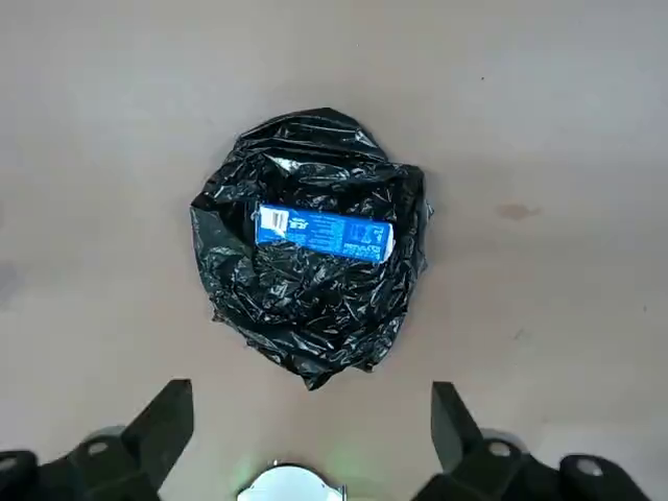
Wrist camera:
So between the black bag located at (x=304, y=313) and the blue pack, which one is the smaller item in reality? blue pack
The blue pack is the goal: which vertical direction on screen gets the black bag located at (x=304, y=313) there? up
